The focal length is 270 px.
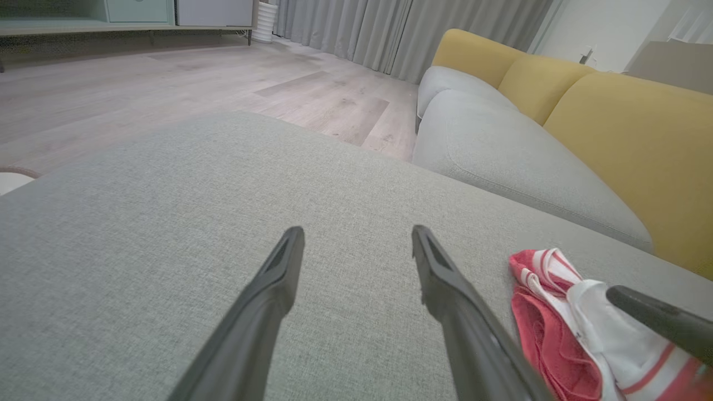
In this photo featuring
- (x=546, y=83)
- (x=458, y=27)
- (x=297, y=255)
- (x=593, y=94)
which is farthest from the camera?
(x=458, y=27)

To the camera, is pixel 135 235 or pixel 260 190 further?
pixel 260 190

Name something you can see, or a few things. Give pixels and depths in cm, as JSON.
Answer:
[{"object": "garment", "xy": [548, 328], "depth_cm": 19.2}]

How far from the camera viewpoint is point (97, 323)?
15.3 centimetres

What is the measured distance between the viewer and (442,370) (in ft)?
0.592

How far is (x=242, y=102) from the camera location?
142.2cm

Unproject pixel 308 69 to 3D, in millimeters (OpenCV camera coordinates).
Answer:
(-426, -1285, 2423)

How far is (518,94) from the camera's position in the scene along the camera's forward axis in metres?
1.886

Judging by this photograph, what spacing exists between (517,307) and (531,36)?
3795 millimetres

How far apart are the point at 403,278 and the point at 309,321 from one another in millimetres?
87

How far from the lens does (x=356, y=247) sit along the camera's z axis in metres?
0.246

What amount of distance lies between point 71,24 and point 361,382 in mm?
2035

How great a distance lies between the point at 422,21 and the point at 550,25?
4.242ft

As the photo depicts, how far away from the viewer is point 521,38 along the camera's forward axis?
9.614 feet

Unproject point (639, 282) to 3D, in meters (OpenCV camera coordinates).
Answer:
(0.351, 0.087, 0.320)

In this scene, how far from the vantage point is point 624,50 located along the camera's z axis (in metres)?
1.448

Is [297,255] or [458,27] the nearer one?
[297,255]

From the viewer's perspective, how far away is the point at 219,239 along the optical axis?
219 millimetres
